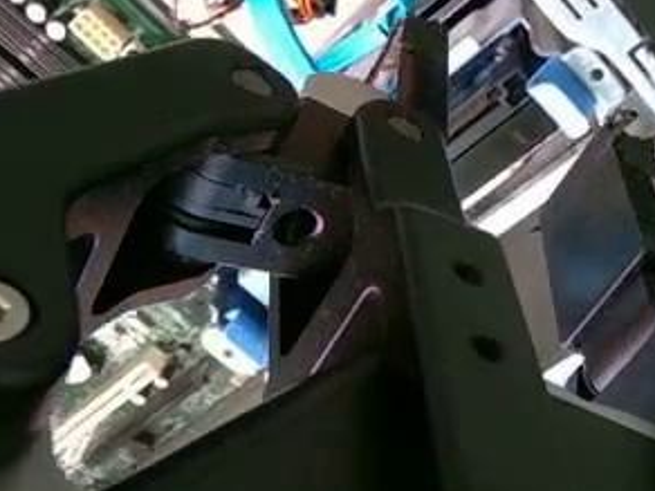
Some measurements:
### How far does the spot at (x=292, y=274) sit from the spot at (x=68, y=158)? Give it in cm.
3.5 cm

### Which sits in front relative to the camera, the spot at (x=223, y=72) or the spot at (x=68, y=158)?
the spot at (x=68, y=158)

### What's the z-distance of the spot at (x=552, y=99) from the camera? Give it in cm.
19.6 cm

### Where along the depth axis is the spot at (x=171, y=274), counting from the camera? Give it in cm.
10.5 cm

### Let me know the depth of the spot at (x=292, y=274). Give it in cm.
11.2 cm

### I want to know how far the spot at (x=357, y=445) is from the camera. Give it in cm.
7.5 cm

